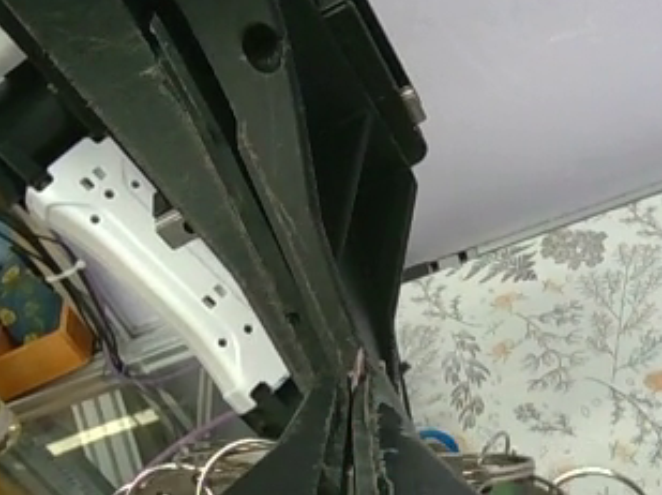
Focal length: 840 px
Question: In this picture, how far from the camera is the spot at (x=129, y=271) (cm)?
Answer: roughly 52.2 cm

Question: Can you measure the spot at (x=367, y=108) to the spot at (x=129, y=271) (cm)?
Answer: roughly 34.5 cm

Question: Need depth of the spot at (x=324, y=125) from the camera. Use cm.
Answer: roughly 20.5 cm

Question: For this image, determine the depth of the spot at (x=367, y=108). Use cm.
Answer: roughly 20.7 cm

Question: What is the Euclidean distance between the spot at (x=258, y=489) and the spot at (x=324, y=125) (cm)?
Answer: roughly 12.8 cm

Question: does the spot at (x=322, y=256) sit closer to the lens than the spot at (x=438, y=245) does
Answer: yes

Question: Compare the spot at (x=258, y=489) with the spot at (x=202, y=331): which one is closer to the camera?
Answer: the spot at (x=258, y=489)

